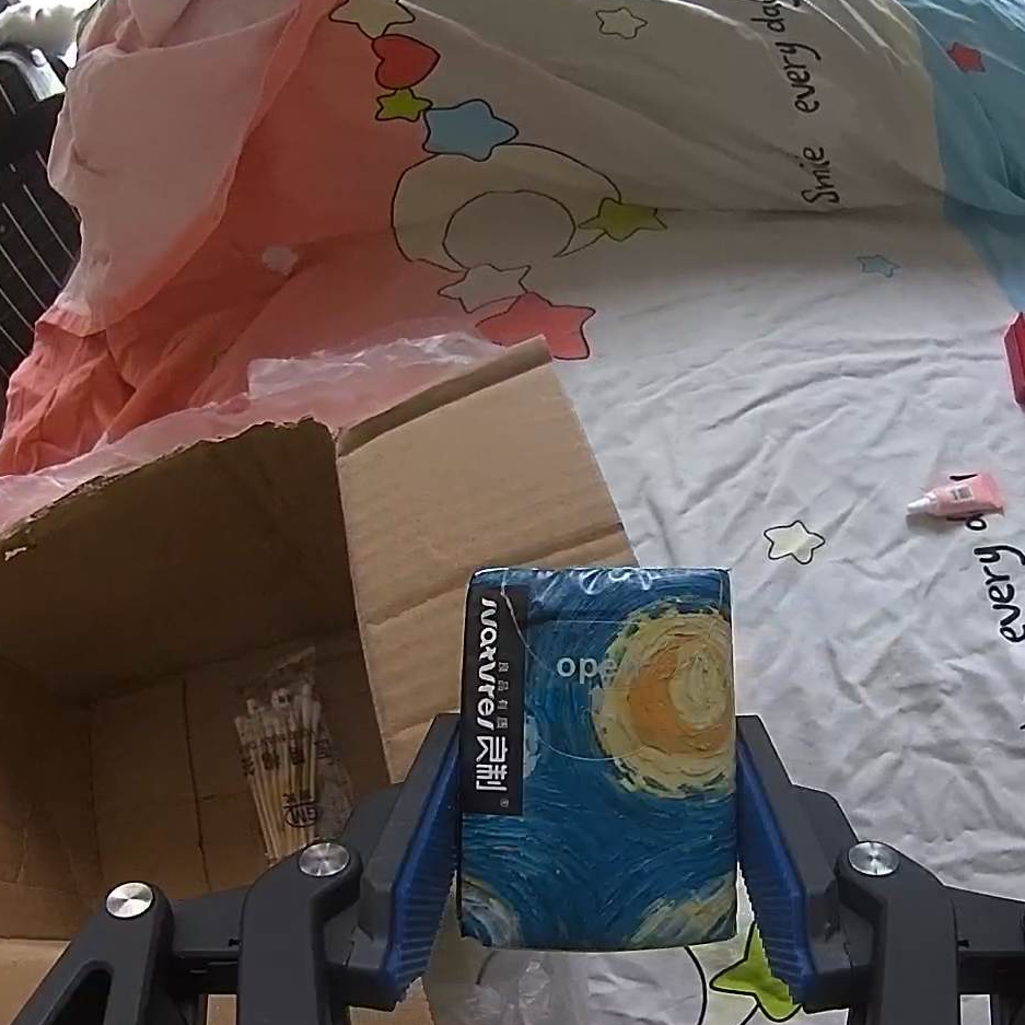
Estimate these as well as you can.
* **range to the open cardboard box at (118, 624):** 27 centimetres
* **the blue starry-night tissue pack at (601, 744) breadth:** 4 centimetres
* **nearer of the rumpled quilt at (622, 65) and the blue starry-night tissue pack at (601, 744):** the blue starry-night tissue pack
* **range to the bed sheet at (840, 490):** 38 centimetres
